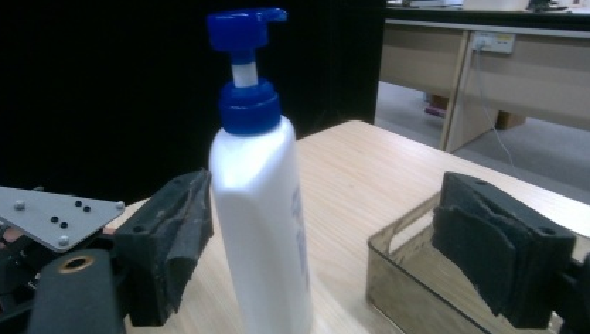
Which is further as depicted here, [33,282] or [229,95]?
[33,282]

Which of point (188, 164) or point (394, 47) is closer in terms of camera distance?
point (188, 164)

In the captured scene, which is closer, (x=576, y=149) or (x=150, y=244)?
(x=150, y=244)

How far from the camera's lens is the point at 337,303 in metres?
0.311

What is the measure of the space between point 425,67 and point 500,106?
1.425 ft

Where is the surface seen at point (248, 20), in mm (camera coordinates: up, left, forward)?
(73, 23, 152)

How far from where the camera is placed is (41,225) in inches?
7.85

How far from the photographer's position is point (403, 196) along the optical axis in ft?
1.493

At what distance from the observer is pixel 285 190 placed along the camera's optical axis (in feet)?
0.621

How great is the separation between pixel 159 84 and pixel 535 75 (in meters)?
1.560

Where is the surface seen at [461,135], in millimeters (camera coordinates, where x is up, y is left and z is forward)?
(188, -987, 1812)

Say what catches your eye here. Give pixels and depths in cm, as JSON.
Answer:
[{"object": "bottle", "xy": [261, 210], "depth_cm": 17.3}]

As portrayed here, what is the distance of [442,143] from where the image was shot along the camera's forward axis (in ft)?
5.915

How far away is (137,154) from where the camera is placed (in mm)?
1203

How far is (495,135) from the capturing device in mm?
1982

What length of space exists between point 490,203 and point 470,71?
5.709ft

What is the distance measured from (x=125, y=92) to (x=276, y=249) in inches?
43.82

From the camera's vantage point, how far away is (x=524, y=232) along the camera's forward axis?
0.068 metres
